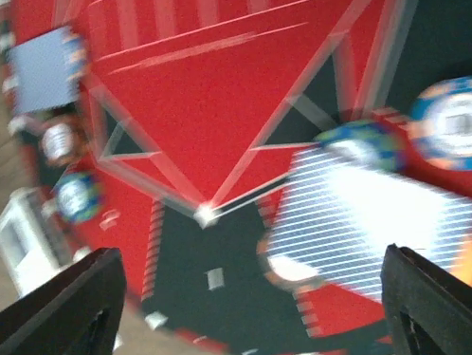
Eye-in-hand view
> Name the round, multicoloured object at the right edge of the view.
A poker chip
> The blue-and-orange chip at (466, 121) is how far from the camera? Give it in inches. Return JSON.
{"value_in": 6.2}
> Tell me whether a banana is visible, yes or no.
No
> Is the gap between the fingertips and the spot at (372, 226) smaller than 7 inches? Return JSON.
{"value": true}
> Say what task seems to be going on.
Handling cards and poker chips
